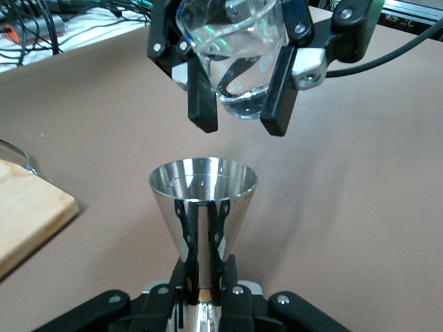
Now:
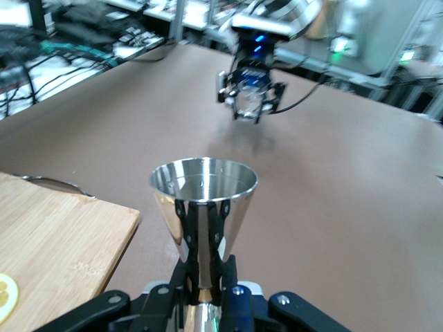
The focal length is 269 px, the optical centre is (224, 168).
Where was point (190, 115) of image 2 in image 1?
hidden
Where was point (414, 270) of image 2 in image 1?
out of view
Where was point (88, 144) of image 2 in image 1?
[80, 102]
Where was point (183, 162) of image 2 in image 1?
moved
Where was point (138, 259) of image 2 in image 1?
[44, 271]
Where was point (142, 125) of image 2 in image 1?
[161, 84]
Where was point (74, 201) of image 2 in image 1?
[1, 172]
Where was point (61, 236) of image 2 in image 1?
out of view
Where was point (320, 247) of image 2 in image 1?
[367, 319]
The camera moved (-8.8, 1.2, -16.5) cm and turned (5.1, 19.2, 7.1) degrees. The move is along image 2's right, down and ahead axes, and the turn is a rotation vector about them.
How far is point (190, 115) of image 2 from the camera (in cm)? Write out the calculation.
Match in image 1: hidden, so can't triangulate
Depth ≈ 63.6 cm
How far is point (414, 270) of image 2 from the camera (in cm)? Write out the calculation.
Match in image 1: out of view, so can't triangulate
Depth ≈ 40.1 cm
